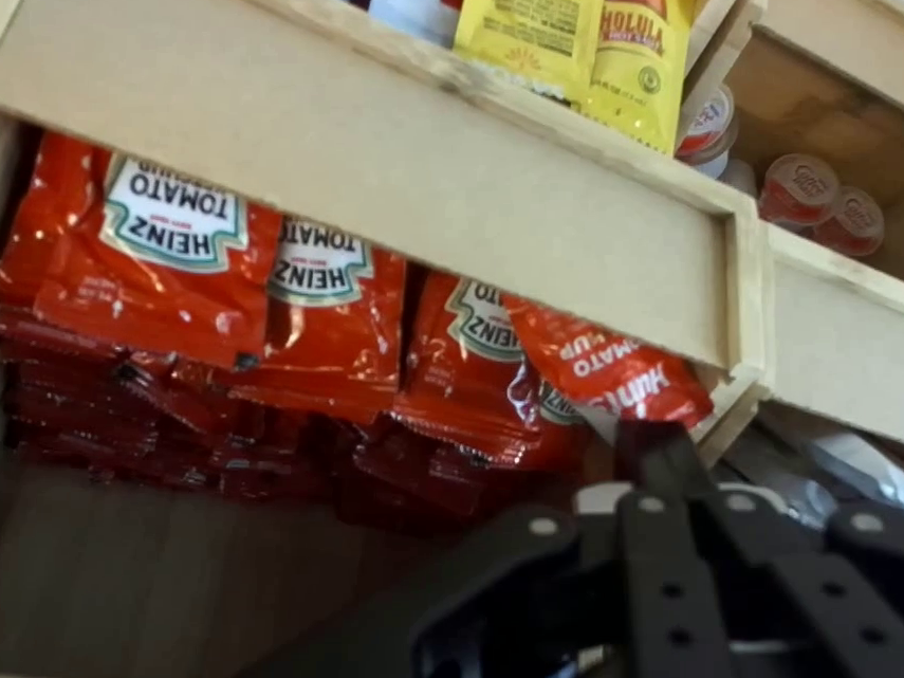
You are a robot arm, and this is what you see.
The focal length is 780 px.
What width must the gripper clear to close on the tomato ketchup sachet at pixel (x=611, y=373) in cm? I'd estimate 1.7 centimeters.
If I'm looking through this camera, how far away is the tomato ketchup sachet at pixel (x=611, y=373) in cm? The camera is 16.9 centimeters from the tomato ketchup sachet at pixel (x=611, y=373).
